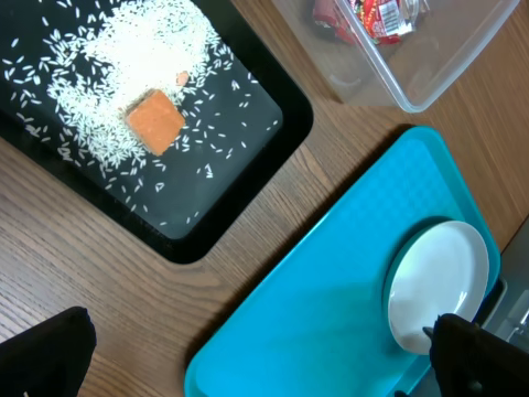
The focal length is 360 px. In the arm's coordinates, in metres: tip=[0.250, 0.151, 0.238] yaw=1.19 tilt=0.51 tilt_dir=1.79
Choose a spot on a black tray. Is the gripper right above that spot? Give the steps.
Black tray: at (182, 238)
Spot straight below the gripper: (146, 191)
Gap right in the image ~ 0.030 m
Gap up in the image ~ -0.046 m
Image right, in the arm's axes = (cos(yaw), sin(yaw)) = (cos(1.19), sin(1.19)) = (0.372, 0.928)
Image up, in the arm's axes = (-sin(yaw), cos(yaw)) = (-0.928, 0.372)
Move = gap right * image right + gap up * image up = 0.030 * (0.372, 0.928) + (-0.046) * (-0.928, 0.372) = (0.054, 0.011) m
New position = tip + move = (0.250, 0.151) + (0.054, 0.011) = (0.304, 0.162) m
Distance to move = sqrt(0.054**2 + 0.011**2) = 0.055 m
Lined up (within 0.02 m)? 0.055 >= 0.02, so no
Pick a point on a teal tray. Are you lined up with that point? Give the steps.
Teal tray: at (302, 343)
Spot straight below the gripper: (146, 191)
Gap right in the image ~ 0.167 m
Gap up in the image ~ -0.188 m
Image right, in the arm's axes = (cos(yaw), sin(yaw)) = (cos(1.19), sin(1.19)) = (0.372, 0.928)
Image up, in the arm's axes = (-sin(yaw), cos(yaw)) = (-0.928, 0.372)
Move = gap right * image right + gap up * image up = 0.167 * (0.372, 0.928) + (-0.188) * (-0.928, 0.372) = (0.237, 0.085) m
New position = tip + move = (0.250, 0.151) + (0.237, 0.085) = (0.487, 0.236) m
Distance to move = sqrt(0.237**2 + 0.085**2) = 0.252 m
Lined up (within 0.02 m)? 0.252 >= 0.02, so no
